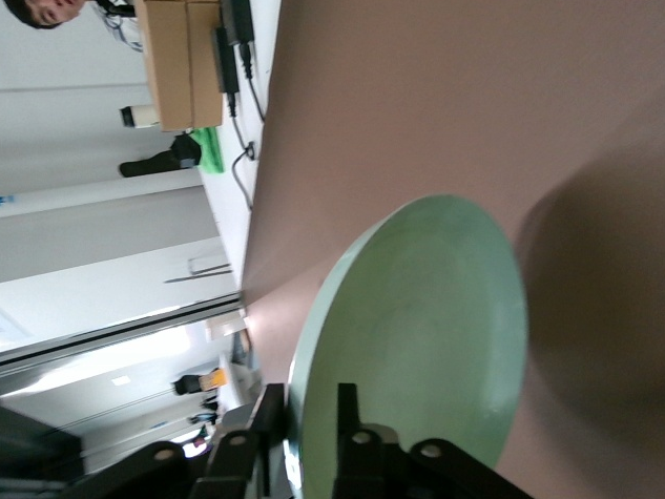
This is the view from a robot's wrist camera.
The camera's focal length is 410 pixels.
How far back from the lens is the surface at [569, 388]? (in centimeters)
approx. 23.1 centimeters
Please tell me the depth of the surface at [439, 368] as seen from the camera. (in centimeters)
approx. 20.7 centimeters
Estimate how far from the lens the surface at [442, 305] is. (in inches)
approx. 8.0 inches
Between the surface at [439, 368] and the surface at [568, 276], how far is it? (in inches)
approx. 3.4 inches
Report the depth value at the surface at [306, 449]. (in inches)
approx. 6.0 inches
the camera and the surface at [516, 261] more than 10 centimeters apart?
yes
